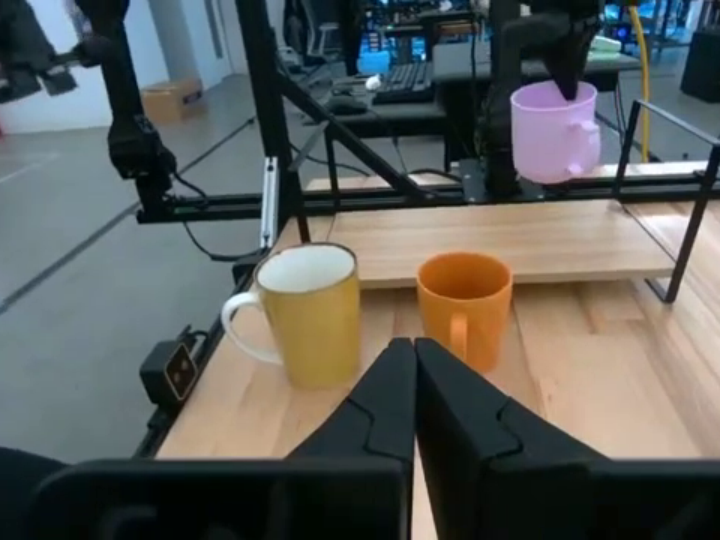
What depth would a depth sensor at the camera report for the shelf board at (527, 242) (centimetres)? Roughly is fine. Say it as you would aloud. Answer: Sixty centimetres
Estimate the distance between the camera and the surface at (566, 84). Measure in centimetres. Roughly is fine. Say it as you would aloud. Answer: Fifty-two centimetres
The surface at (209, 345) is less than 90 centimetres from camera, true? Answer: Yes
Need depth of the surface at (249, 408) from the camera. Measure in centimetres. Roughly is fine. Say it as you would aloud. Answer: Forty-six centimetres
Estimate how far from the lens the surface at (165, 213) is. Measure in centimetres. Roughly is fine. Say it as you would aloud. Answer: Eighty-seven centimetres
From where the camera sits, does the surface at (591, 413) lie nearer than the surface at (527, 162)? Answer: Yes
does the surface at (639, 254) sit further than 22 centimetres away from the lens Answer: Yes
